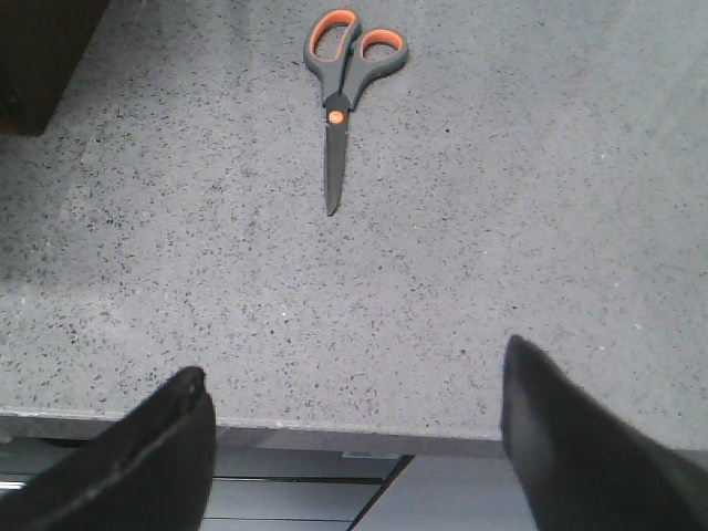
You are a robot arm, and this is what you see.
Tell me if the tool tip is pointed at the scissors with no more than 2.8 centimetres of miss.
No
